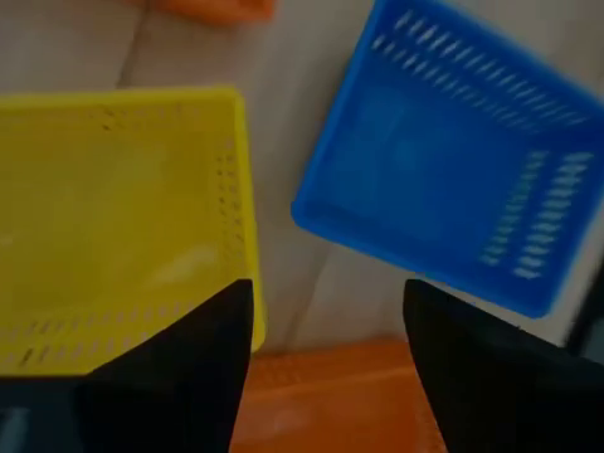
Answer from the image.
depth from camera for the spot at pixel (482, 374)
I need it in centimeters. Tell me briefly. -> Estimated at 7.1 centimetres.
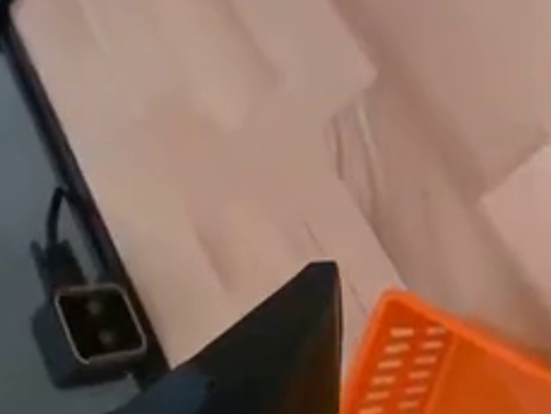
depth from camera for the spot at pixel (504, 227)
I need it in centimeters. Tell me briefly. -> Estimated at 32.5 centimetres.
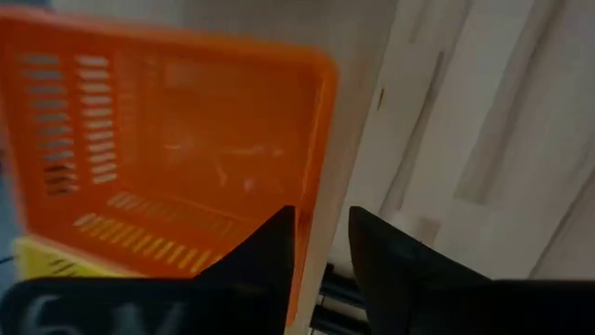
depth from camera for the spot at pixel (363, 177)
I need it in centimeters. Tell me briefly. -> Estimated at 31.0 centimetres.
